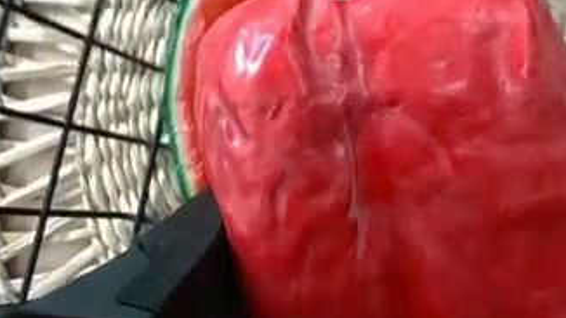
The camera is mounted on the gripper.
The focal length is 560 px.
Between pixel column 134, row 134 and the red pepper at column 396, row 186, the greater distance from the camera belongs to pixel column 134, row 134.
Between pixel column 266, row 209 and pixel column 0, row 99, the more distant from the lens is pixel column 0, row 99.
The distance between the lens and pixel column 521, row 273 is 0.07 m.
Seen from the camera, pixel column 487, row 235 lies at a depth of 0.07 m.
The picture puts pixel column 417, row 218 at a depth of 0.07 m.
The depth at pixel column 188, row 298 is 0.07 m.
